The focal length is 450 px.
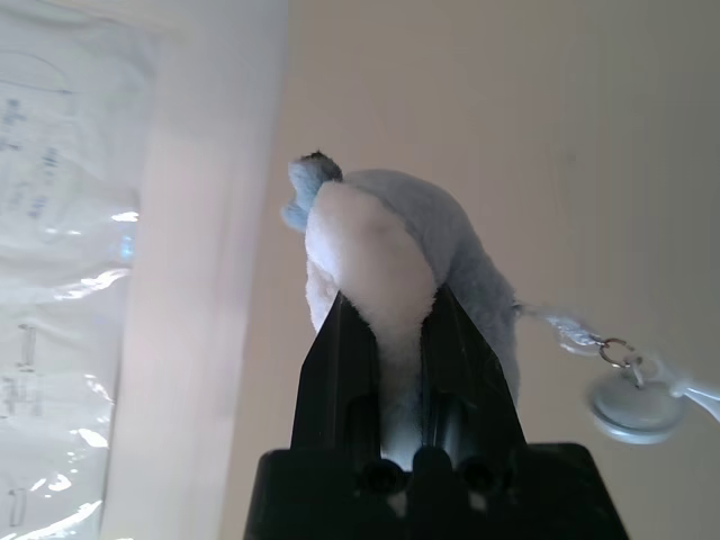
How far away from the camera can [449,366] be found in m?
0.092

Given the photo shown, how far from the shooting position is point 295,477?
63 millimetres

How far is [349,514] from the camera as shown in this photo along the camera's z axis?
0.058 meters

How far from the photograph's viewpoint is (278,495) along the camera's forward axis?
6.0cm

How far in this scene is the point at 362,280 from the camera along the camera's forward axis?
111 mm

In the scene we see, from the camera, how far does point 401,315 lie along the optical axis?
0.363ft

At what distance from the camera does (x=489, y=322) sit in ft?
0.417

